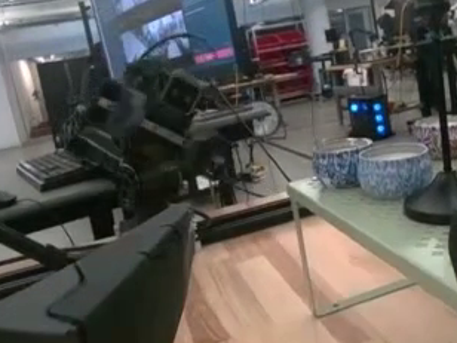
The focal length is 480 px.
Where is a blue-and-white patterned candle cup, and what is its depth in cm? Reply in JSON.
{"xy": [393, 171], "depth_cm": 37.9}
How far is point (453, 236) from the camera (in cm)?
10.7
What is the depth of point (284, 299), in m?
0.568
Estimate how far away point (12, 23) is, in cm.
479.7
